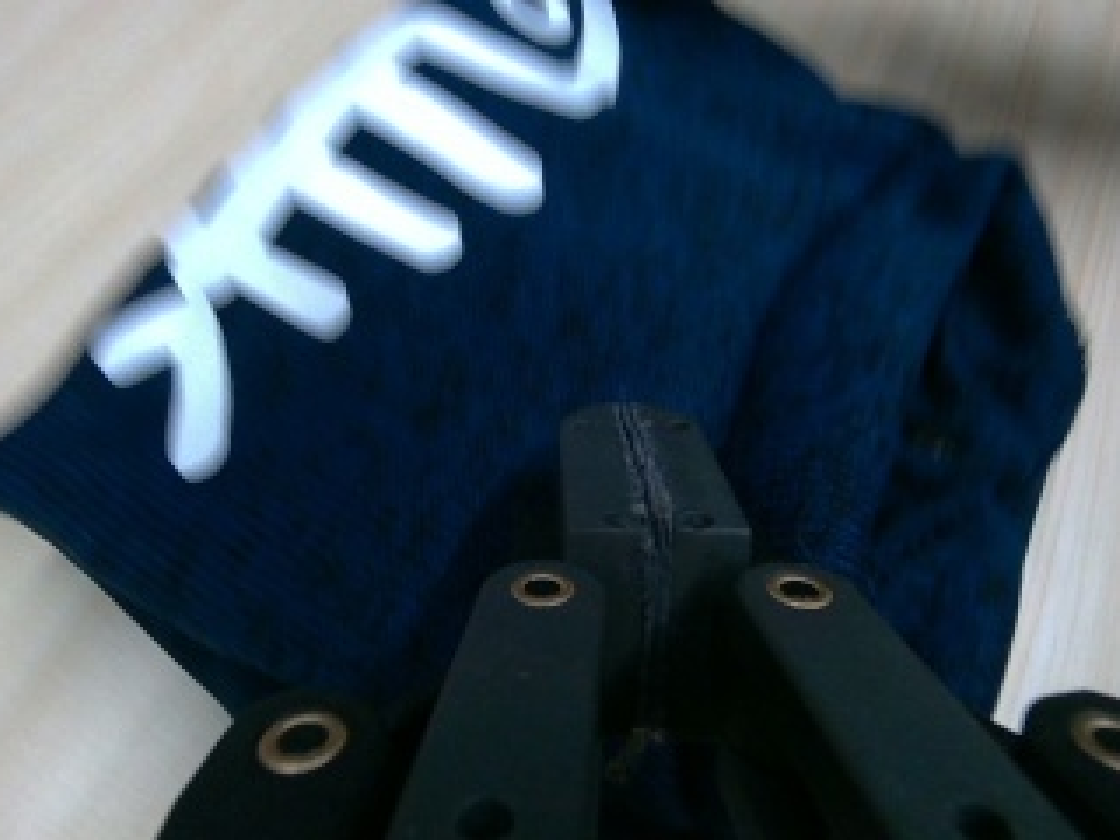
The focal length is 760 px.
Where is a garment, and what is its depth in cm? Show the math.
Pixel: (568, 211)
Edges: (86, 351), (1080, 356)
Apparent size = sqrt((1080 - 86)^2 + (356 - 351)^2) = 994 px
Real size: about 21.9 cm
Depth = focal length * real size / apparent size = 760 * 21.9 / 994 = 16.7 cm
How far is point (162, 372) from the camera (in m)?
0.144
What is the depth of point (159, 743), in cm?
13.1
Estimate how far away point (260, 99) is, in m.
0.207
